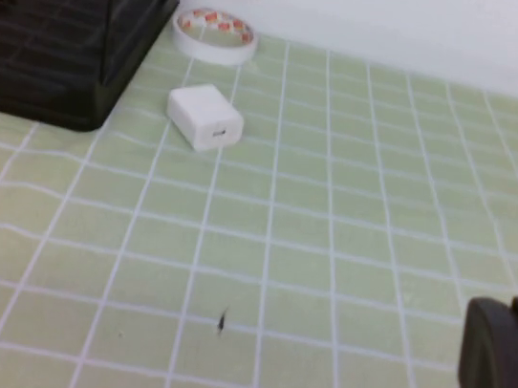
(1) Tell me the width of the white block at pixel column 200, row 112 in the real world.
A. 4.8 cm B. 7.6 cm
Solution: A. 4.8 cm
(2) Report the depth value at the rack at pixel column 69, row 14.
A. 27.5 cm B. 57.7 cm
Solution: B. 57.7 cm
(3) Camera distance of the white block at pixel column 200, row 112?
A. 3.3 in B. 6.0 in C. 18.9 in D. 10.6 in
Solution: C. 18.9 in
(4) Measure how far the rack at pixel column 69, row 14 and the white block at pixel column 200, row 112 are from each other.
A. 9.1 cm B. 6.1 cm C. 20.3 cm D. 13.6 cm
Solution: C. 20.3 cm
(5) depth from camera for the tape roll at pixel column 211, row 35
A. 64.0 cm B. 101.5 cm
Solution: A. 64.0 cm
